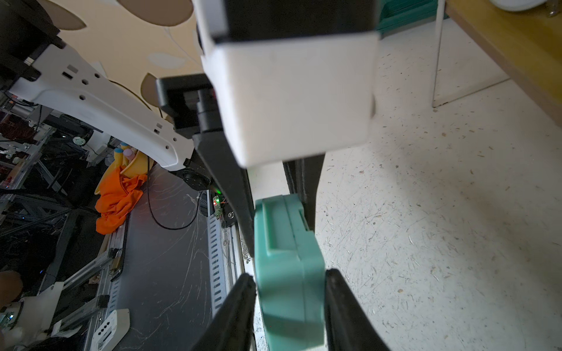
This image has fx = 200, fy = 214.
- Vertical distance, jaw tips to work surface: 0.229 m
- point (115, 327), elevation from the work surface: 0.022 m
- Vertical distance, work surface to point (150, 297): 0.000 m
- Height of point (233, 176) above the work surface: 0.253 m
